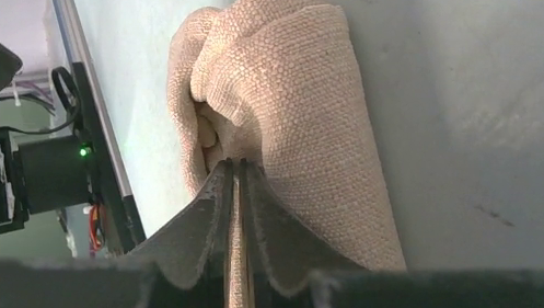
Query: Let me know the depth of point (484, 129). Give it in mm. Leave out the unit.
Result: 86
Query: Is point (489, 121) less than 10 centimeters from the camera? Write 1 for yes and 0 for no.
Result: 1
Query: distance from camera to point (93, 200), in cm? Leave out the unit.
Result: 41.0
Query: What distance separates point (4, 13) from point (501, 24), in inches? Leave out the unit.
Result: 26.9
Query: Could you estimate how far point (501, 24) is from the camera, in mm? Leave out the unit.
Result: 79
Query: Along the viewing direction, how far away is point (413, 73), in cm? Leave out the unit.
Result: 9.7
